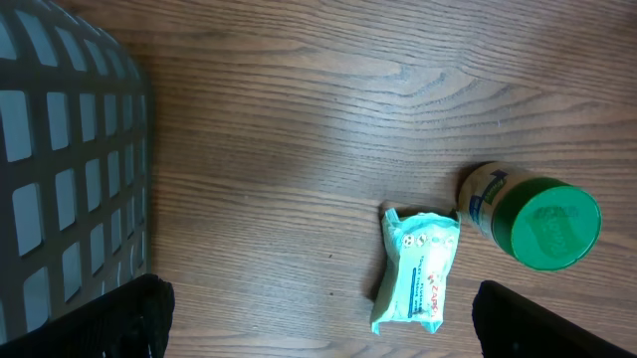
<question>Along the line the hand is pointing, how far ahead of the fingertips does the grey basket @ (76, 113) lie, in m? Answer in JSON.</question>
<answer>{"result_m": 0.074}</answer>
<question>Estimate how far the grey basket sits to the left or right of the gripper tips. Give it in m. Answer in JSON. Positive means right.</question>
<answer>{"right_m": -0.110}</answer>
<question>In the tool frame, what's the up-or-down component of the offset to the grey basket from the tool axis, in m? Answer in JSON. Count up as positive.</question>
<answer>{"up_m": 0.035}</answer>
